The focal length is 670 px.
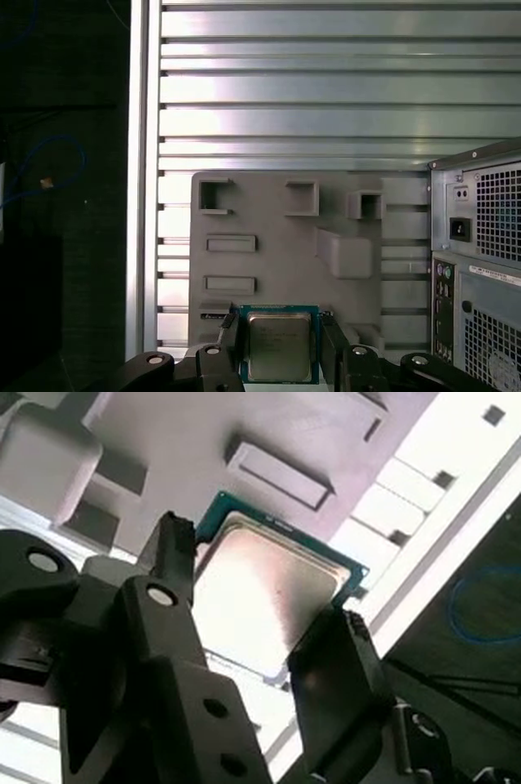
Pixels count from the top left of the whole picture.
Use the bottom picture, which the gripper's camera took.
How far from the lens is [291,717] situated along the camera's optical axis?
45.1 cm

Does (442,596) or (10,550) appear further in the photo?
(442,596)

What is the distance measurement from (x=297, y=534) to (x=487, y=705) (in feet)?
4.697

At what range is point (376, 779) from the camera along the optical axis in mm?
113

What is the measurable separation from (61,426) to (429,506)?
0.236 m

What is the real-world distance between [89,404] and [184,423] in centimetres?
10.8

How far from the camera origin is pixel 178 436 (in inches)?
13.74

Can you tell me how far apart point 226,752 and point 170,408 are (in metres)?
0.287

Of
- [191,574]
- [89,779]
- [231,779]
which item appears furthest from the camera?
[191,574]

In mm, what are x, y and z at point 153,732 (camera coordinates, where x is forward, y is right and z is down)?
(85, -14, 19)

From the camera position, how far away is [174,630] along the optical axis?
10.3 cm

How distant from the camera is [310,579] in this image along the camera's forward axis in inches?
5.77

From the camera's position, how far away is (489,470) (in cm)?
37.9

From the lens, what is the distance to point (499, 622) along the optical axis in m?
1.448

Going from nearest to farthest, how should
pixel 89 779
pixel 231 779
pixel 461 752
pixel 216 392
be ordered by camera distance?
pixel 231 779
pixel 89 779
pixel 216 392
pixel 461 752

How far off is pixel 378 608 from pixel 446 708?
1174mm

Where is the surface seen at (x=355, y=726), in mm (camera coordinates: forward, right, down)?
(129, 18, 27)

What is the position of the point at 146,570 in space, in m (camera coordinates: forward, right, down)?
(0.129, -0.022, -0.003)

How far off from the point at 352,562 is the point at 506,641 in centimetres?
142.2

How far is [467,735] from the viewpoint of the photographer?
1.555 m

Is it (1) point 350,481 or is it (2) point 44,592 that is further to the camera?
(1) point 350,481

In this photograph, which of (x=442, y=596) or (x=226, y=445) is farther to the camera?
(x=442, y=596)

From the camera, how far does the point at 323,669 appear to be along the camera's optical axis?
14.7cm
